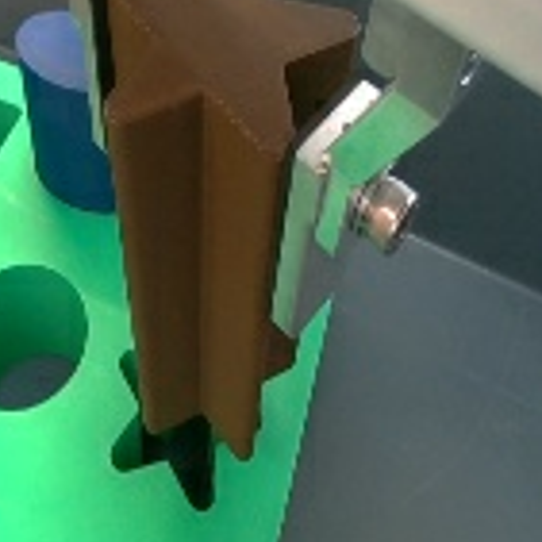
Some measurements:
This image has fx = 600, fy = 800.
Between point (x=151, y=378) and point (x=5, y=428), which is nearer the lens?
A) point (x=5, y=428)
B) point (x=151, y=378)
B
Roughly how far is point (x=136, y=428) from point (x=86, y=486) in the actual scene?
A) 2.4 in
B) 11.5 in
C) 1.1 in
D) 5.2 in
C
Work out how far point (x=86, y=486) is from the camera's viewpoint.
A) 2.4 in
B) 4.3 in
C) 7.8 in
C
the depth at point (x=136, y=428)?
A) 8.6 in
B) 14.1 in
A
